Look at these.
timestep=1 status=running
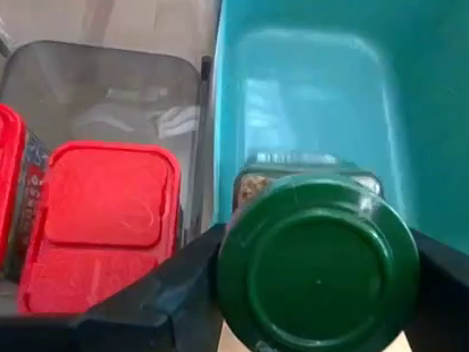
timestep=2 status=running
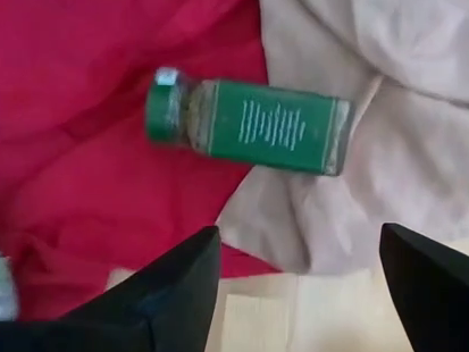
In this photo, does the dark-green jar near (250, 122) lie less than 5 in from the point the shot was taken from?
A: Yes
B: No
B
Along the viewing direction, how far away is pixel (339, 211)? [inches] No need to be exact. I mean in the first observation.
3 in
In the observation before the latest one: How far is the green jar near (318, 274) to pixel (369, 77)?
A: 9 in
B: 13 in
A
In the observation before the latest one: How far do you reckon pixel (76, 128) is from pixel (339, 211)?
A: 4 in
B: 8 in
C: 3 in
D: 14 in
B
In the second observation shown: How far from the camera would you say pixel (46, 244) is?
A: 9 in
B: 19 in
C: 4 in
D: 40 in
A
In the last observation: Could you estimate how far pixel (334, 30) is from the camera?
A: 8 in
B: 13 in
A
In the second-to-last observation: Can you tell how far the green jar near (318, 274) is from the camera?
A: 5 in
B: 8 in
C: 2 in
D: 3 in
D
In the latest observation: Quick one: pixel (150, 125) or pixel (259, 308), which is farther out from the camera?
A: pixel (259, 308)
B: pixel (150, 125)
A
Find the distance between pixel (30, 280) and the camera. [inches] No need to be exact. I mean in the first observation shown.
5 in
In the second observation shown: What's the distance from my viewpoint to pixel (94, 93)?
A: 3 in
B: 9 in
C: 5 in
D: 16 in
B
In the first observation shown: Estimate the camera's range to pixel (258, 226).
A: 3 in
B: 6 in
A
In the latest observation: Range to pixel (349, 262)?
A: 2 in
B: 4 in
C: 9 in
C
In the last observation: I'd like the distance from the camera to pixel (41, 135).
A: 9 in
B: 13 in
A
